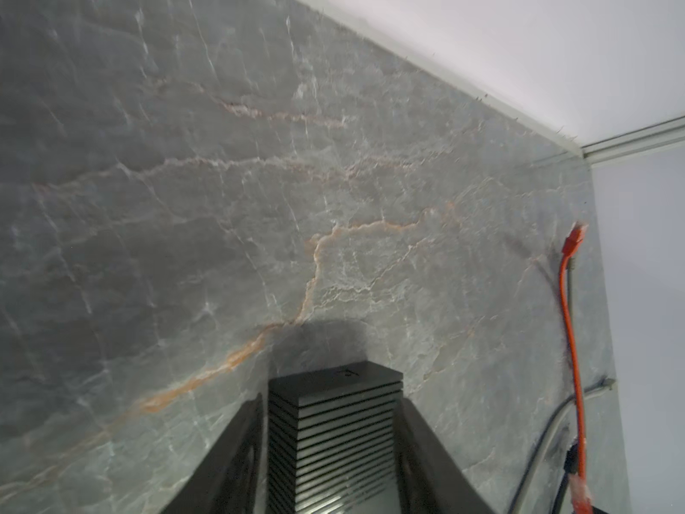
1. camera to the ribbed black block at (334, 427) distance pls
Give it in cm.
approximately 12.7 cm
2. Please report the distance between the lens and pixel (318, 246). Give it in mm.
approximately 163 mm
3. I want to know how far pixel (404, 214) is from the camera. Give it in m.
approximately 0.213 m
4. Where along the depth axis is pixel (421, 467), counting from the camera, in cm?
approximately 7.0 cm
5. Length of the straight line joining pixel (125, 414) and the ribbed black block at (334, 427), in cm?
approximately 8.2 cm
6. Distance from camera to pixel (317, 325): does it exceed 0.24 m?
no
